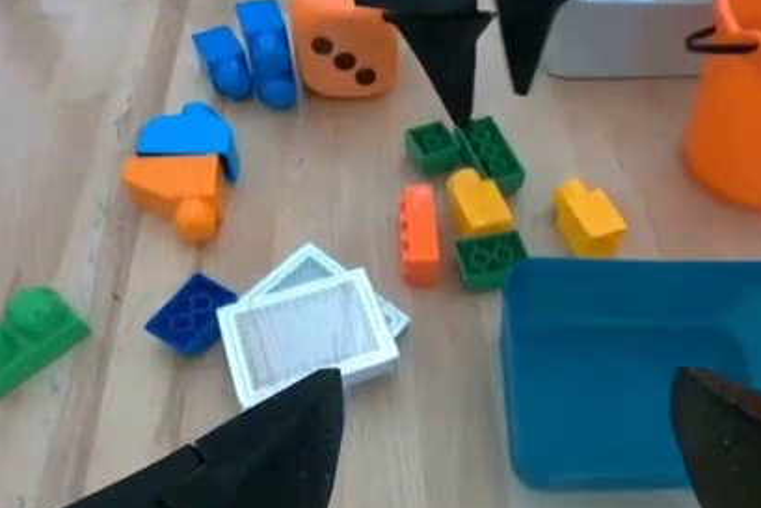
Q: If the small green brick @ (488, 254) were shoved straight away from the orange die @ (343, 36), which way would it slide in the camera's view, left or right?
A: right
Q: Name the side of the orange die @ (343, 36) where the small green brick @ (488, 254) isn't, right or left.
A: left
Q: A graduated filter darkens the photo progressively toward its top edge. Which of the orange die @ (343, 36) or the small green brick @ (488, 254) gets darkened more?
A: the orange die
